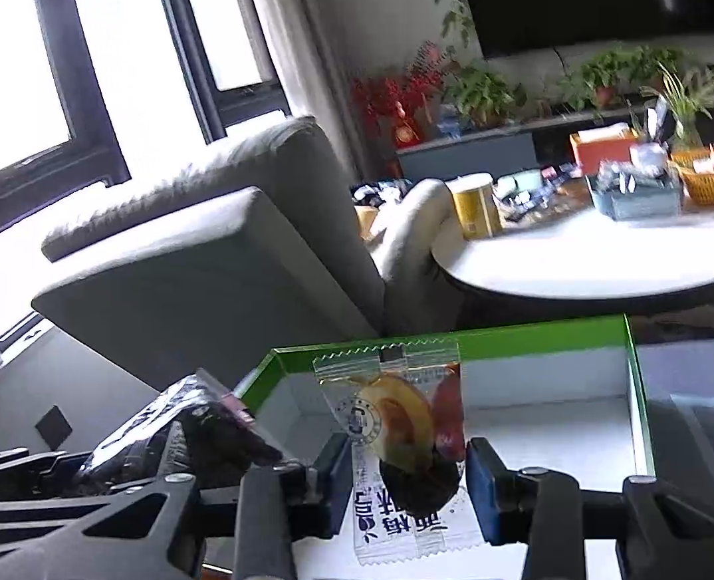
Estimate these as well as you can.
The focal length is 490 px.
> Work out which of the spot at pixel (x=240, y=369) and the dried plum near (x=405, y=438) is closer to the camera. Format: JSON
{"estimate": "dried plum near (x=405, y=438)"}
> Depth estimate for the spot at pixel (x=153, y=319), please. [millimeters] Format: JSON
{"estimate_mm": 749}
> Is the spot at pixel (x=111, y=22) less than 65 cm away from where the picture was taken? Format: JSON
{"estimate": false}
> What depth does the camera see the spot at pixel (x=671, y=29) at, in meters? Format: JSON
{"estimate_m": 1.793}
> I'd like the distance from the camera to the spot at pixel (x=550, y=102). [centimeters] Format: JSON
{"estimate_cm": 221.7}
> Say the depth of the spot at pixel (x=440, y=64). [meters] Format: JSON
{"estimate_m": 2.274}
